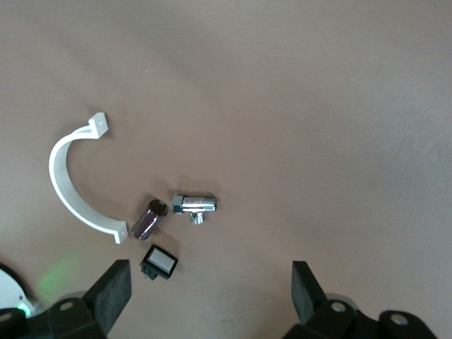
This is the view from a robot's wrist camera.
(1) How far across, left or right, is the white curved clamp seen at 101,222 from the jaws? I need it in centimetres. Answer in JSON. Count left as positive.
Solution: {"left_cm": 18.4}
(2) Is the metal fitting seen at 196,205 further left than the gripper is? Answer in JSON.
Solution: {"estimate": true}
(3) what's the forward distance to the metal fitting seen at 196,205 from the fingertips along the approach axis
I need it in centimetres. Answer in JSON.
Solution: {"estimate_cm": 20.1}
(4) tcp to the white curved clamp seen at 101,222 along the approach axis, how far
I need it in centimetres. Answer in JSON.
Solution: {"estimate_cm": 24.8}
